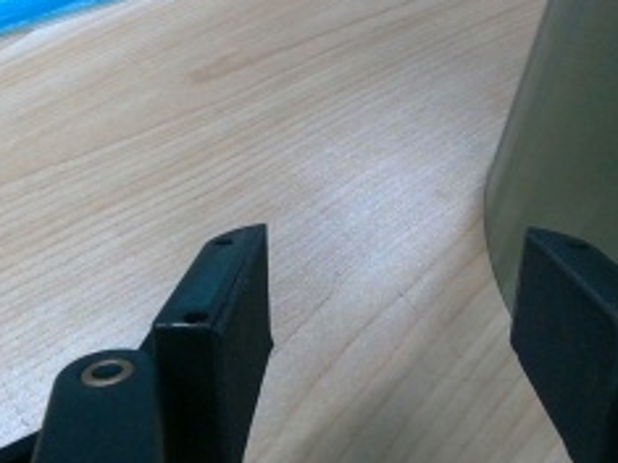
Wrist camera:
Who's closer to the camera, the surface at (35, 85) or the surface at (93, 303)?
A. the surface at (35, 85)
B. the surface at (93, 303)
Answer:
B
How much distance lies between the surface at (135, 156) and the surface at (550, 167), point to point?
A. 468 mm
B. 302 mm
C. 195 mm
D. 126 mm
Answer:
D
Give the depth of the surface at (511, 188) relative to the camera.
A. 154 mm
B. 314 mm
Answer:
A
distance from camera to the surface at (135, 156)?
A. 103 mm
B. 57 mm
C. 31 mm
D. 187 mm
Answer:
D
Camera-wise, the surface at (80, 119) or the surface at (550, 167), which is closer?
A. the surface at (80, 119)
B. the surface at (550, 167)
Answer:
B
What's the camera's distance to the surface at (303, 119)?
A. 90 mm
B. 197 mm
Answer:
B
